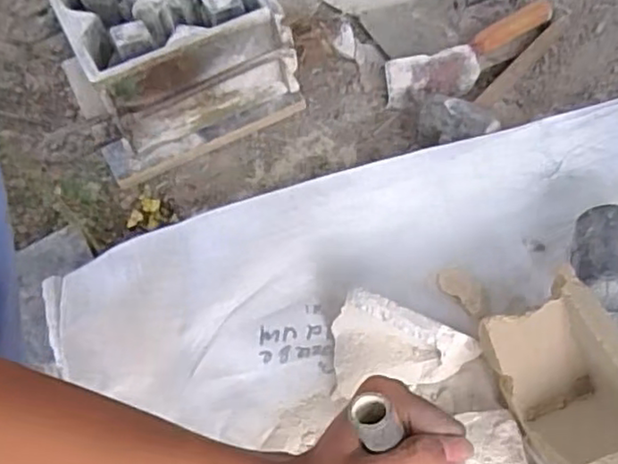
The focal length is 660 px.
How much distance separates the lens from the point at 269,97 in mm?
855

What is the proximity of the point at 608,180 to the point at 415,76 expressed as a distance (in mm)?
265

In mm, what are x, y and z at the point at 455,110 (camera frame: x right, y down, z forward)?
(170, -138, 759)

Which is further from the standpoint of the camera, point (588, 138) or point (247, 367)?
point (588, 138)

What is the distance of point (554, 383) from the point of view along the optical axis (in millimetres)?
568

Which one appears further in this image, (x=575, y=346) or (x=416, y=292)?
(x=416, y=292)

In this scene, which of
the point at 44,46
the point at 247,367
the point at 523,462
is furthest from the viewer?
the point at 44,46

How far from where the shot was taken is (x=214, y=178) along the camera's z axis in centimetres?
83.1

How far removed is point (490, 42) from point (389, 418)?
0.70 metres

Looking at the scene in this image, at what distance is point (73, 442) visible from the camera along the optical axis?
35.1 cm

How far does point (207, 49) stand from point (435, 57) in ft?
0.88

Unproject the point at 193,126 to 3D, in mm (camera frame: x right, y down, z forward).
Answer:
(-139, -127, 844)

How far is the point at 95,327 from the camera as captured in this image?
667 millimetres

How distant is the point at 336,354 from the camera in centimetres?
64.9

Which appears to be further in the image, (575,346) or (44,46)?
(44,46)

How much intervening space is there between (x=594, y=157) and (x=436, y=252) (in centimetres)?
21.5

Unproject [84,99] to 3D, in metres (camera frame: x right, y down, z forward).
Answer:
(-0.298, -0.174, 0.942)

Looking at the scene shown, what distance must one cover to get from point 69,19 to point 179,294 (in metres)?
0.36

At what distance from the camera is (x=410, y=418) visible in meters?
0.33

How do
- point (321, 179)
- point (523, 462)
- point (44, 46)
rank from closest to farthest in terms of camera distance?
point (523, 462) < point (321, 179) < point (44, 46)

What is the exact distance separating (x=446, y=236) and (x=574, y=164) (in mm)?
171

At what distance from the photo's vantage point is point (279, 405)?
2.104ft

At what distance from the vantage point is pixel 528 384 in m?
0.57
